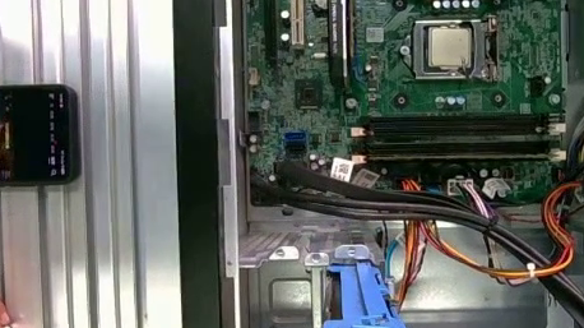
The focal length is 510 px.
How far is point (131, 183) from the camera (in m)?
0.41
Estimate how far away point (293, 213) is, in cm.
40.2
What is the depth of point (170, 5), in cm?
40.9
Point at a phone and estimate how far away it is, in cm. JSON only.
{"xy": [9, 135], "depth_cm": 39.9}
